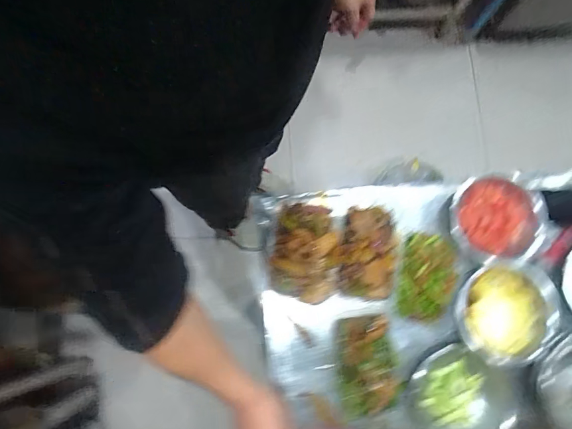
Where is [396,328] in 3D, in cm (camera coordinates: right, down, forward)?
(17.5, 18.0, 60.0)

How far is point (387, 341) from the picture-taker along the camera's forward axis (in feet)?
1.943

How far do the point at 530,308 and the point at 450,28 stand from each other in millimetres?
1402

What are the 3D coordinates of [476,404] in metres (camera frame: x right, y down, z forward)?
(0.300, 0.299, 0.595)

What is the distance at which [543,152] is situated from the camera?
5.126 ft

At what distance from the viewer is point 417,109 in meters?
1.665

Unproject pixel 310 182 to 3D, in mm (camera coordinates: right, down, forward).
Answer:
(97, -126, 1482)

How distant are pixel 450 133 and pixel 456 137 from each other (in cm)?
3.2

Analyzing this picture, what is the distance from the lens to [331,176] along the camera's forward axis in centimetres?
153.3

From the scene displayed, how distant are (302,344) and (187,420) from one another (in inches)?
38.00

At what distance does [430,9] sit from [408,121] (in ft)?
1.416

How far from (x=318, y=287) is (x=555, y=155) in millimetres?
1458

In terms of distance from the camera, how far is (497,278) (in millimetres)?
653

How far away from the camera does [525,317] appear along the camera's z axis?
0.617 m

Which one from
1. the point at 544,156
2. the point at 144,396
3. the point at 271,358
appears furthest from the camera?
the point at 544,156

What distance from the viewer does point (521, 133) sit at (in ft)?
5.225

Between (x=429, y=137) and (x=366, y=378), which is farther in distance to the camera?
(x=429, y=137)

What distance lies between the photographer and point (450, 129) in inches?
64.36

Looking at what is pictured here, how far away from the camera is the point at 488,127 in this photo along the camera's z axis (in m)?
1.592

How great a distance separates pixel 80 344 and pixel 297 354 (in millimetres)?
1016

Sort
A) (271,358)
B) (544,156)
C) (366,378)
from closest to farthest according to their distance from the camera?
1. (366,378)
2. (271,358)
3. (544,156)

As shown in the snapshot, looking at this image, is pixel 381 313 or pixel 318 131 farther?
pixel 318 131
